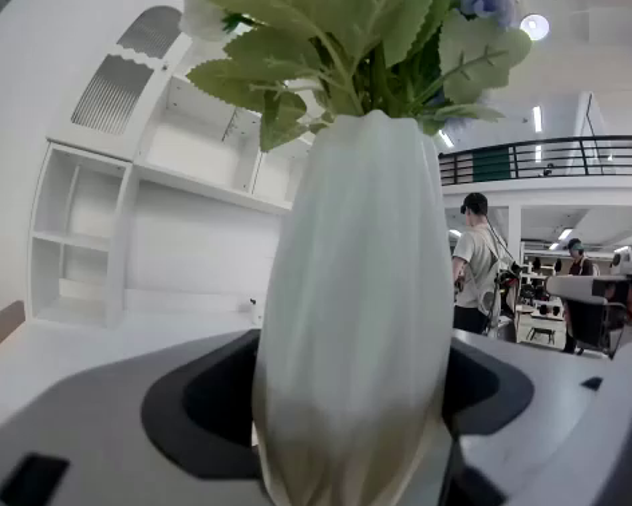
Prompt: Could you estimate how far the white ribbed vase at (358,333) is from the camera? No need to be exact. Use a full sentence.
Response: In camera coordinates, the white ribbed vase at (358,333) has a depth of 7 cm.

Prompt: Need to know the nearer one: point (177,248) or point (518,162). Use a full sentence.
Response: In the depth comparison of point (177,248) and point (518,162), the closer one is point (177,248).

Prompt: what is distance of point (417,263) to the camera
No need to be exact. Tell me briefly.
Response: From the lens, point (417,263) is about 7 cm away.

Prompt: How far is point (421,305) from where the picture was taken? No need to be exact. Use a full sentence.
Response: As far as I can tell, point (421,305) is 7 cm from the camera.

